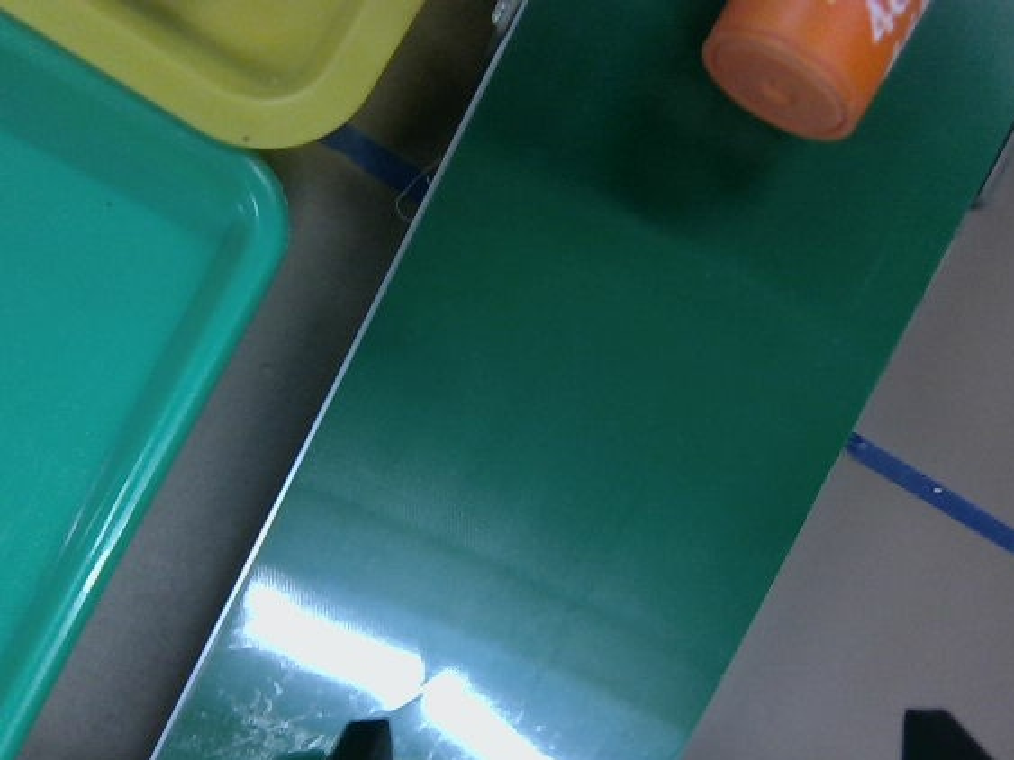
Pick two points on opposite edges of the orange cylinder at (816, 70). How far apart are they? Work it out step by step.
Real span: about 4.1 cm
Endpoints: (708, 70), (888, 70)
Apparent span = 888 - 708 = 180 px
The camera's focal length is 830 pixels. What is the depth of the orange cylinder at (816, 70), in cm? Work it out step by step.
Distance = focal length * real span / apparent span = 830 * 4.1 / 180 = 18.9 cm
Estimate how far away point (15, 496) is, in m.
0.274
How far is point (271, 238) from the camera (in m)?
0.259
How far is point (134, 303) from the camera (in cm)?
27.3
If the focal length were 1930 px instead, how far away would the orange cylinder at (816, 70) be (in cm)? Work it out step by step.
Distance = focal length * real span / apparent span = 1930 * 4.1 / 180 = 44.0 cm
